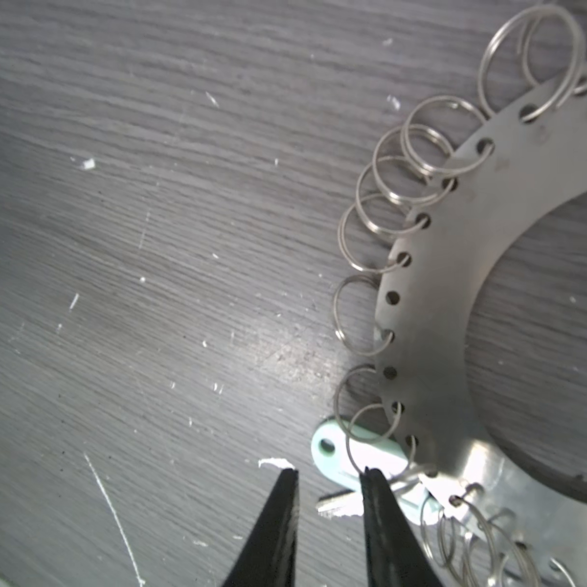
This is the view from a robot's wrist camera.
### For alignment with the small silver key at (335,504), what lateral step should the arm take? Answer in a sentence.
I'd say 0.2 centimeters to the right.

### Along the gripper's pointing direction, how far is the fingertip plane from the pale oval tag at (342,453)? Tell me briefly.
2.1 centimeters.

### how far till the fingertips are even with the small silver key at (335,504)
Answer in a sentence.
The small silver key at (335,504) is 1.8 centimeters ahead.

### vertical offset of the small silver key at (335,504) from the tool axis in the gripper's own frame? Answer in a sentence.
In the gripper's frame, the vertical correction needed to align with the small silver key at (335,504) is 3.7 centimeters down.

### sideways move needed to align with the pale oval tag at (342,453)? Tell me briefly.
0.5 centimeters to the right.

